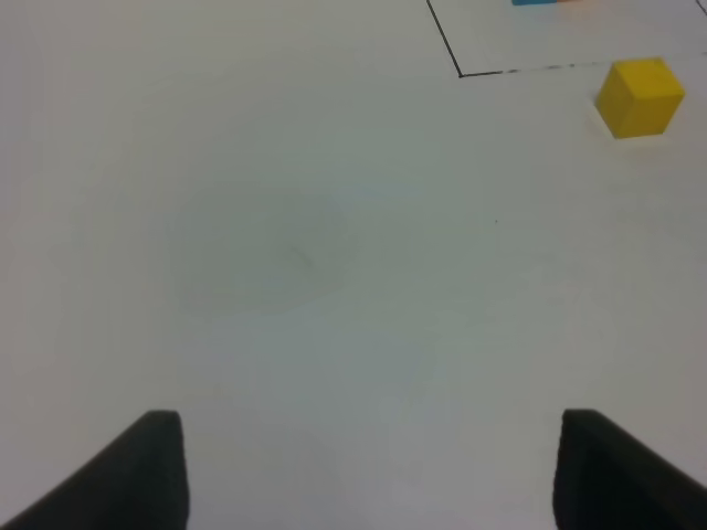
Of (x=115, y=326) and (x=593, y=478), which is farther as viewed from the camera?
(x=115, y=326)

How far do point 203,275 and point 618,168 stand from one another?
0.28m

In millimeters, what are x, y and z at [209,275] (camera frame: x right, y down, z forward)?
(-87, 9, 407)

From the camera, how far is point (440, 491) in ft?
1.11

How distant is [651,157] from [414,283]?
0.20m

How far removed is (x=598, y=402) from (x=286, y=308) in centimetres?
18.1

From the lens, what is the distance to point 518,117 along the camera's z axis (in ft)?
1.60

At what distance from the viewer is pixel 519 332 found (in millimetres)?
389

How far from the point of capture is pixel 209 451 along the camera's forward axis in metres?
0.35

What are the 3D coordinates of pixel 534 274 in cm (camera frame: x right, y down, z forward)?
(11.1, 0.8, 41.1)

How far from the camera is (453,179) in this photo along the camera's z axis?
45.3cm

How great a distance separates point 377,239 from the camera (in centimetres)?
42.4

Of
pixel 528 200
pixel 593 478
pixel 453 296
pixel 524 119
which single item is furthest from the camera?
pixel 524 119

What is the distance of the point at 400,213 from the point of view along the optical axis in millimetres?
436

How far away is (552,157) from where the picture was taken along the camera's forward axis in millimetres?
465

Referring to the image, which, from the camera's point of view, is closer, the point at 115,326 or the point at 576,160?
the point at 115,326

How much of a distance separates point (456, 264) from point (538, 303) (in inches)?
2.10

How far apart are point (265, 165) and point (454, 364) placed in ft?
0.62

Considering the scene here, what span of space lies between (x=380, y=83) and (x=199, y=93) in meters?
0.13

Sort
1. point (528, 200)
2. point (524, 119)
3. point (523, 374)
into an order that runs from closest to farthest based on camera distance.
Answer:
point (523, 374) < point (528, 200) < point (524, 119)

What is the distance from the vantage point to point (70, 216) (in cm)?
43.0

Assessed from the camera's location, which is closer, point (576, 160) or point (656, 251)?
point (656, 251)

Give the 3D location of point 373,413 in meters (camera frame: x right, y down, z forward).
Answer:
(0.012, 0.082, 0.360)
